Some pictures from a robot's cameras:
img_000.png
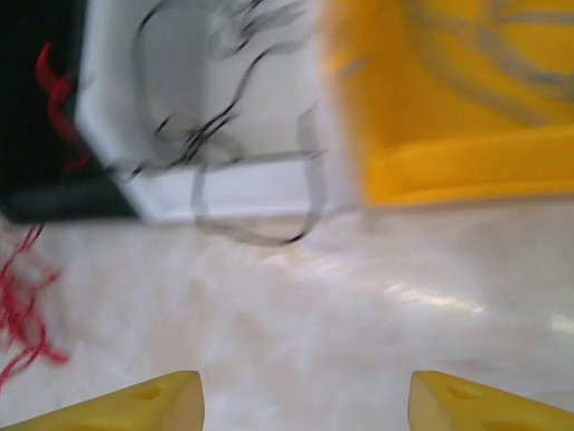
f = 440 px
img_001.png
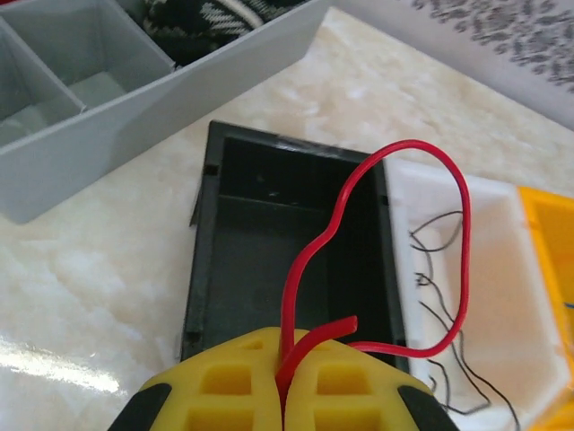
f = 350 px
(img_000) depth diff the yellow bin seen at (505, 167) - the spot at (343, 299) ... -60 mm.
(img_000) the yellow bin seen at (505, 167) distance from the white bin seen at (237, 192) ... 113 mm.
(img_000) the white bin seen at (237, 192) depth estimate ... 205 mm.
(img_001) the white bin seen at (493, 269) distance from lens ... 275 mm.
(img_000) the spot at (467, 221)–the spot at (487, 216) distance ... 9 mm.
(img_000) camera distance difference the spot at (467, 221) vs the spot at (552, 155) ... 48 mm.
